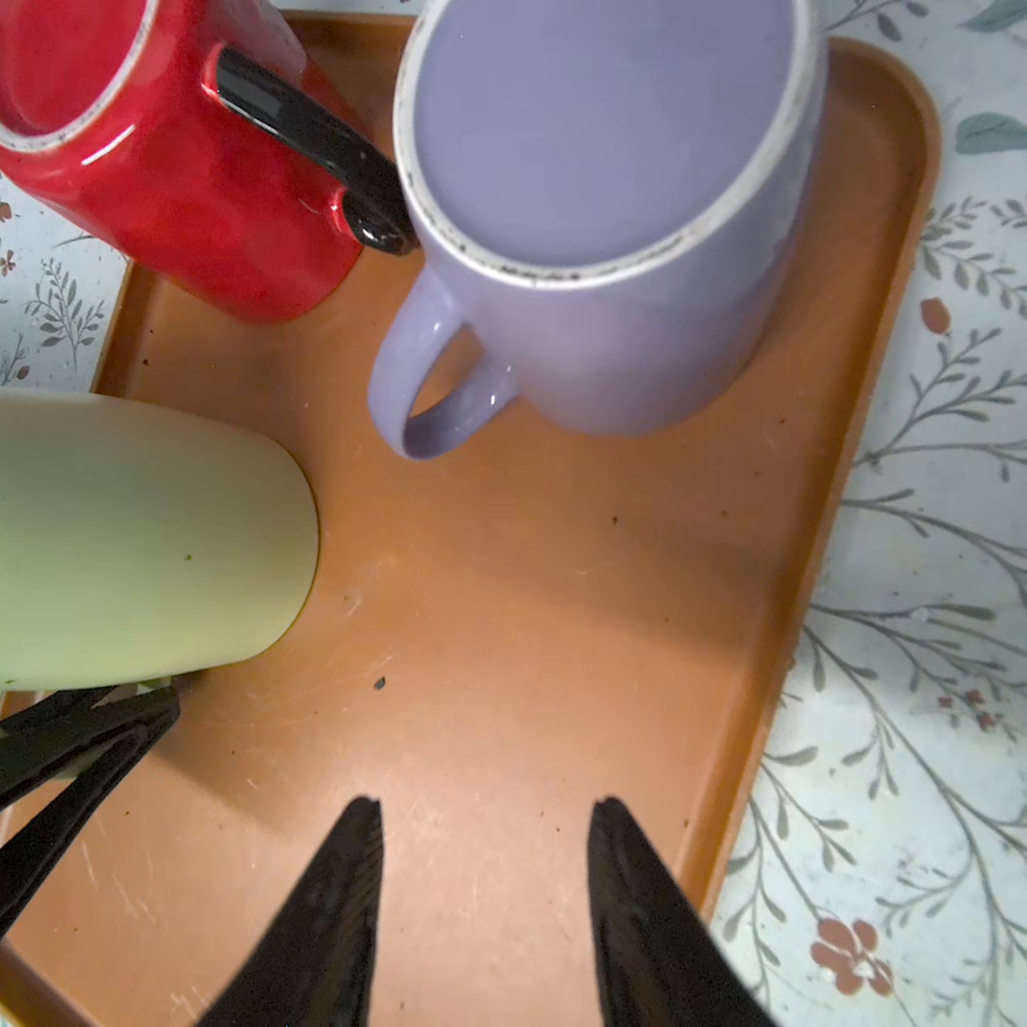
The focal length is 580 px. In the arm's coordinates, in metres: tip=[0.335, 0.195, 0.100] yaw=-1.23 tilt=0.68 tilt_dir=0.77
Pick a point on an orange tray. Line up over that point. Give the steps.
Orange tray: pixel (570, 636)
Going straight down, the gripper lands at: (570, 719)
Offset right in the picture ≈ 0.001 m
Offset up in the picture ≈ 0.023 m
Picture right, in the arm's axes = (cos(yaw), sin(yaw)) = (cos(-1.23), sin(-1.23)) = (0.334, -0.942)
Picture up, in the arm's axes = (-sin(yaw), cos(yaw)) = (0.942, 0.334)
Move = offset right × picture right + offset up × picture up = 0.001 × (0.334, -0.942) + 0.023 × (0.942, 0.334) = (0.022, 0.007) m
Goal = tip + move = (0.335, 0.195) + (0.022, 0.007) = (0.357, 0.202) m
Distance to move = √(0.022² + 0.007²) = 0.023 m
Lined up already (within 0.02 m)? 0.023 ≥ 0.02, so no
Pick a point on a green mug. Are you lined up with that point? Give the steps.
Green mug: pixel (97, 543)
Going straight down, the gripper lands at: (570, 719)
Offset right in the picture ≈ -0.099 m
Offset up in the picture ≈ 0.047 m
Picture right, in the arm's axes = (cos(yaw), sin(yaw)) = (cos(-1.23), sin(-1.23)) = (0.334, -0.942)
Picture up, in the arm's axes = (-sin(yaw), cos(yaw)) = (0.942, 0.334)
Move = offset right × picture right + offset up × picture up = -0.099 × (0.334, -0.942) + 0.047 × (0.942, 0.334) = (0.011, 0.109) m
Goal = tip + move = (0.335, 0.195) + (0.011, 0.109) = (0.346, 0.304) m
Distance to move = √(0.011² + 0.109²) = 0.110 m
Lined up (within 0.02 m)? 0.110 ≥ 0.02, so no
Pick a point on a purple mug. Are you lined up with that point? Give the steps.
Purple mug: pixel (604, 130)
Going straight down, the gripper lands at: (570, 719)
Offset right in the picture ≈ 0.023 m
Offset up in the picture ≈ 0.111 m
Picture right, in the arm's axes = (cos(yaw), sin(yaw)) = (cos(-1.23), sin(-1.23)) = (0.334, -0.942)
Picture up, in the arm's axes = (-sin(yaw), cos(yaw)) = (0.942, 0.334)
Move = offset right × picture right + offset up × picture up = 0.023 × (0.334, -0.942) + 0.111 × (0.942, 0.334) = (0.112, 0.015) m
Goal = tip + move = (0.335, 0.195) + (0.112, 0.015) = (0.447, 0.210) m
Distance to move = √(0.112² + 0.015²) = 0.113 m
Lined up (within 0.02 m)? 0.113 ≥ 0.02, so no
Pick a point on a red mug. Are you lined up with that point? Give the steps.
Red mug: pixel (113, 91)
Going straight down, the gripper lands at: (570, 719)
Offset right in the picture ≈ -0.091 m
Offset up in the picture ≈ 0.148 m
Picture right, in the arm's axes = (cos(yaw), sin(yaw)) = (cos(-1.23), sin(-1.23)) = (0.334, -0.942)
Picture up, in the arm's axes = (-sin(yaw), cos(yaw)) = (0.942, 0.334)
Move = offset right × picture right + offset up × picture up = -0.091 × (0.334, -0.942) + 0.148 × (0.942, 0.334) = (0.109, 0.135) m
Goal = tip + move = (0.335, 0.195) + (0.109, 0.135) = (0.444, 0.330) m
Distance to move = √(0.109² + 0.135²) = 0.174 m
Lined up (within 0.02 m)? 0.174 ≥ 0.02, so no
